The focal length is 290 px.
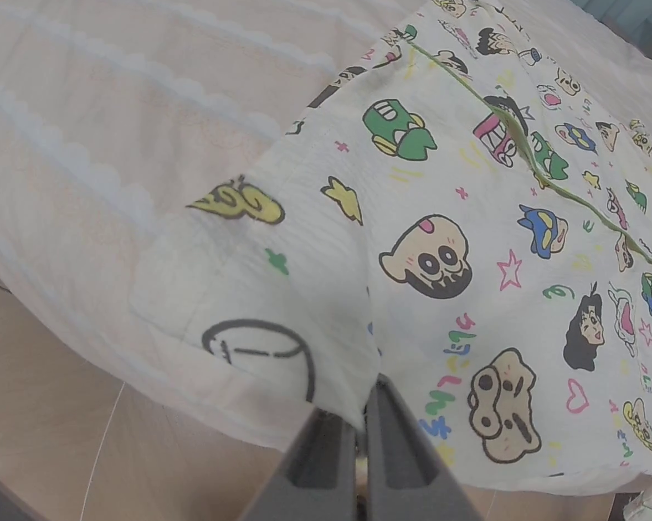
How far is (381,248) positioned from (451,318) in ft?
0.17

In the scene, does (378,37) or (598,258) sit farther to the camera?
(378,37)

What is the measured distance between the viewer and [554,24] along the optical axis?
353 mm

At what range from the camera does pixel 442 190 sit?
0.508 feet

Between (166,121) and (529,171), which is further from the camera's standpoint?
(529,171)

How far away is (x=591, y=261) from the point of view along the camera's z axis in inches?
6.62

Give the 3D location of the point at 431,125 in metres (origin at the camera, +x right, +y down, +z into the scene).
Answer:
(0.069, -0.089, 0.168)

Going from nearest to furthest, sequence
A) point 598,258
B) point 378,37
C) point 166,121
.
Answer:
point 166,121
point 598,258
point 378,37

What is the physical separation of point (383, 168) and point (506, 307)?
106 mm

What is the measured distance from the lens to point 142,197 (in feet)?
0.43

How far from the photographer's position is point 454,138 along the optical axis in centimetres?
16.9

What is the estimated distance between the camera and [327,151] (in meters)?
0.14

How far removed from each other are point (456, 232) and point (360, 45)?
17.2cm

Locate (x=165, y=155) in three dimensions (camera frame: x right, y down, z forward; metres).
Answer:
(-0.087, -0.054, 0.138)

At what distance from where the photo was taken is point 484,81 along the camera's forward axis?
20.0 cm

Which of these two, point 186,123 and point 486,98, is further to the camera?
point 486,98

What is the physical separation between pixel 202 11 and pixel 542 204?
320mm

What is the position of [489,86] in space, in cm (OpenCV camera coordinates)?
(14.1, -15.1, 19.7)

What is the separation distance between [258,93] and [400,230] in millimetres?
123

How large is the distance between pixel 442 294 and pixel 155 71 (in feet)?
0.74

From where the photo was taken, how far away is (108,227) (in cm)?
12.5

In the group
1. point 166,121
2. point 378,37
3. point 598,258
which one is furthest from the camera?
point 378,37

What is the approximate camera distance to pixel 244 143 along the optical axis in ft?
0.48
